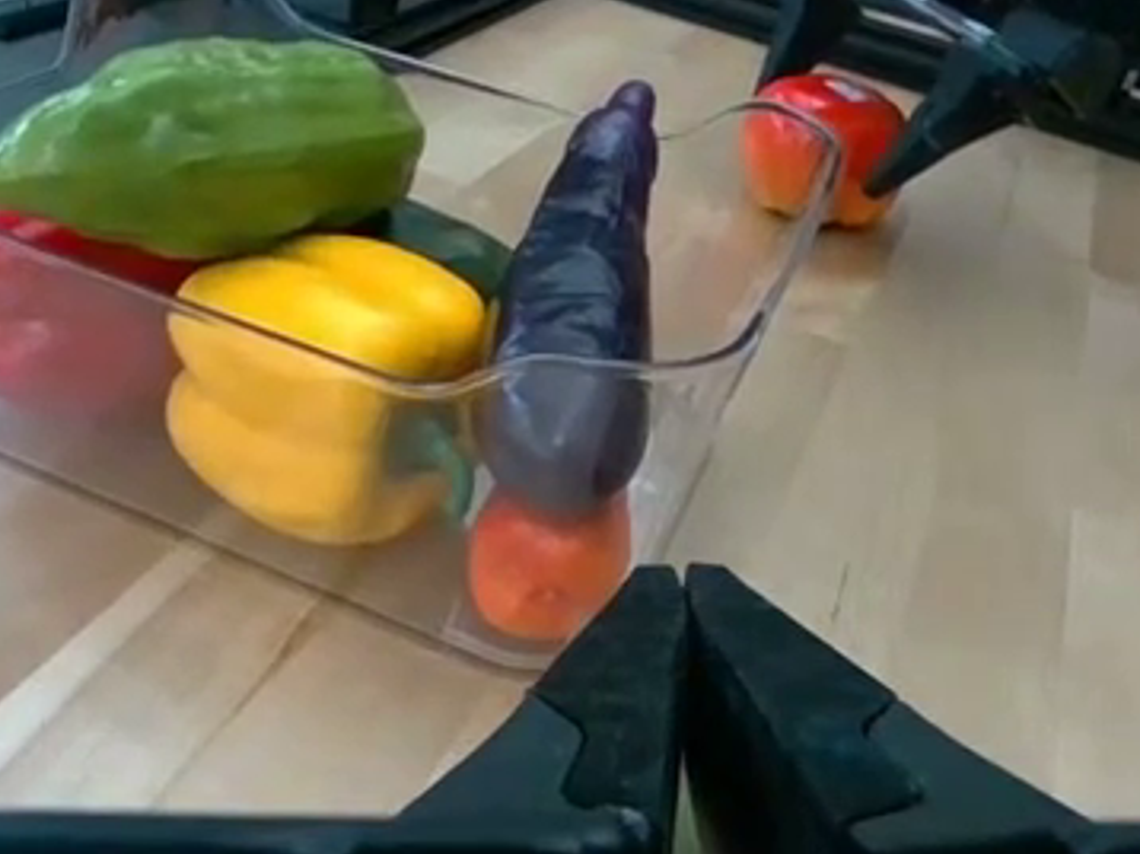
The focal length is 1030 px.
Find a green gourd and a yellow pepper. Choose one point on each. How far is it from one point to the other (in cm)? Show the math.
Green gourd: pixel (230, 138), depth ≈ 23.7 cm
Yellow pepper: pixel (329, 454), depth ≈ 24.2 cm
Difference across the image ≈ 7.6 cm
Depth difference = 24.2 - 23.7 = 0.5 cm
Distance = √(difference across the image² + depth difference²) = √(7.6² + 0.5²) = 7.6 cm
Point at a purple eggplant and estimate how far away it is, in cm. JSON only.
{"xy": [562, 422], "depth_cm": 22.3}
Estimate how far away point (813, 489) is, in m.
0.343
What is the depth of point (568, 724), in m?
0.070
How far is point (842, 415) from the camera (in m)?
0.380
